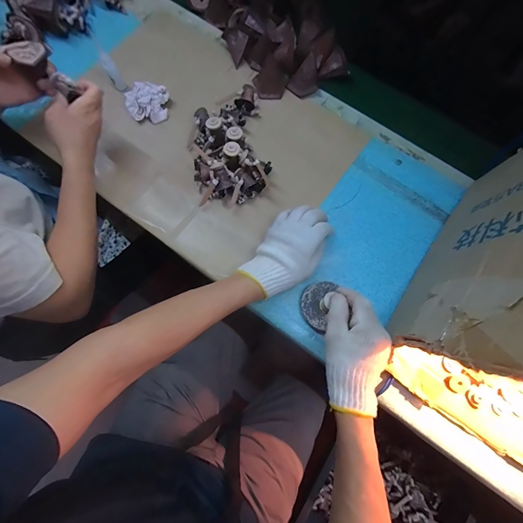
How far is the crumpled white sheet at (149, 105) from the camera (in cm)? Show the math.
Edges: (124, 100), (169, 100)
Real span ≈ 8.7 cm
Span in the image = 169 - 124 = 45 px
Focal length ≈ 280 px
Distance = focal length * real span / span in the image = 280 * 8.7 / 45 = 54.1 cm
